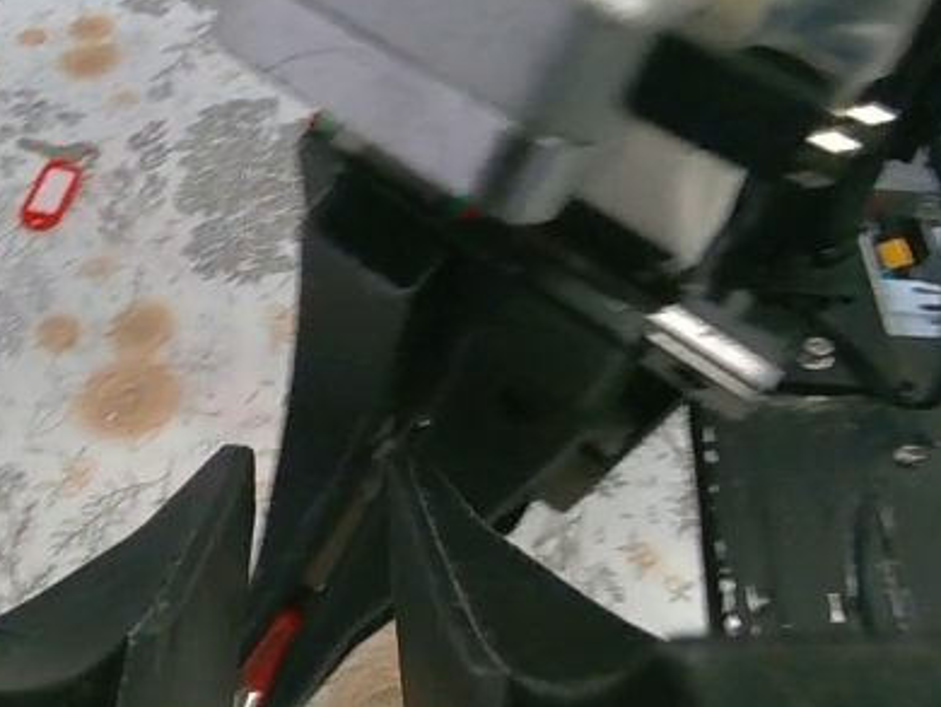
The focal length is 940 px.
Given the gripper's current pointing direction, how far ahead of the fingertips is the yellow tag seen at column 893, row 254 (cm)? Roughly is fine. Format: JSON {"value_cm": 23}
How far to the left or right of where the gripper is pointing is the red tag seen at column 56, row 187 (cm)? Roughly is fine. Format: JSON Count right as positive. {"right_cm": -15}
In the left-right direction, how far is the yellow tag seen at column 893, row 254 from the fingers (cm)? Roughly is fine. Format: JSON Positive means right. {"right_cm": 27}
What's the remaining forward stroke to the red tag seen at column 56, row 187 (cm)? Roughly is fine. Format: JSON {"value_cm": 30}
